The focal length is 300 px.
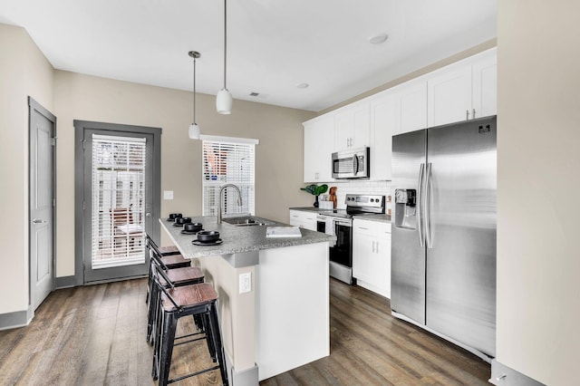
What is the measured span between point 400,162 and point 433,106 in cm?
88

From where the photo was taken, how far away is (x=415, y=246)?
107 inches

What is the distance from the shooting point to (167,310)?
5.60 ft

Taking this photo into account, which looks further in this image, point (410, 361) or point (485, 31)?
point (485, 31)

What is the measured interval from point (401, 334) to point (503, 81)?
7.09 ft

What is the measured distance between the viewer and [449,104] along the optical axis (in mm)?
3053

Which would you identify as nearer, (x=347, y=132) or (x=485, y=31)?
(x=485, y=31)

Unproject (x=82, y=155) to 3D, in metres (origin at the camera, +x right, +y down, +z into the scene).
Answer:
(-2.75, -0.50, 3.92)

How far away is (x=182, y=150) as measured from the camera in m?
4.51

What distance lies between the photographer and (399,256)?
9.50 ft

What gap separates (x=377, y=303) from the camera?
3.35m

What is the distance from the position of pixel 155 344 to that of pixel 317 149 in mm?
3900

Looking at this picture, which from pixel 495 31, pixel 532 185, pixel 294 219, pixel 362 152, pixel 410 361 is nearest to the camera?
pixel 532 185

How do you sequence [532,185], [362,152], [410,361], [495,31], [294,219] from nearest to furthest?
[532,185] < [410,361] < [495,31] < [362,152] < [294,219]

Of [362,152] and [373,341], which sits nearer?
[373,341]

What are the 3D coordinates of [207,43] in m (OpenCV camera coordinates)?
(-0.85, -1.55, 3.07)

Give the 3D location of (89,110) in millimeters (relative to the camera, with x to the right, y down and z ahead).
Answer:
(-2676, -1093, 3941)

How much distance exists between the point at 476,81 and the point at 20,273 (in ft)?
15.5

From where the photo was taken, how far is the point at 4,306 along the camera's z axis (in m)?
2.74

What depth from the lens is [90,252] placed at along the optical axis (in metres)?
4.00

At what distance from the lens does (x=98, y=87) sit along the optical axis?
13.0 ft

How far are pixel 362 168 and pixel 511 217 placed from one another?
233 centimetres

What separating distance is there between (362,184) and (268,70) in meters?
2.19
